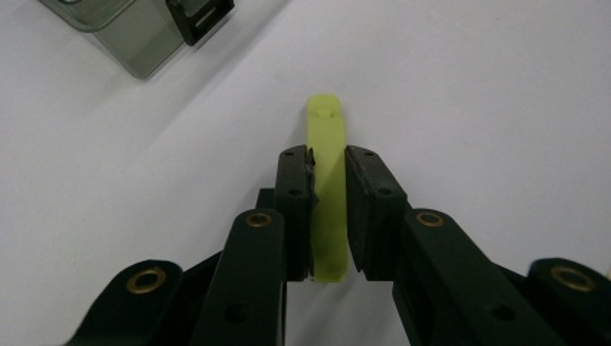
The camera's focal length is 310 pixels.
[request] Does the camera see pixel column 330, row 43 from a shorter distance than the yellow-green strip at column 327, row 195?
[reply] No
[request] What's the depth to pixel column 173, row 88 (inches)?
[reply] I'd say 5.1 inches.
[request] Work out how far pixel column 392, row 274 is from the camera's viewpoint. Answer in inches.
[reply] 3.3 inches.
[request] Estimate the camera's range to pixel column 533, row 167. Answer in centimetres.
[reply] Depth: 11.7 centimetres.
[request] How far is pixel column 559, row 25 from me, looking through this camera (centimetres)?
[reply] Around 13.6 centimetres.
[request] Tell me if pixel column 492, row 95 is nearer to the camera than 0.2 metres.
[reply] Yes
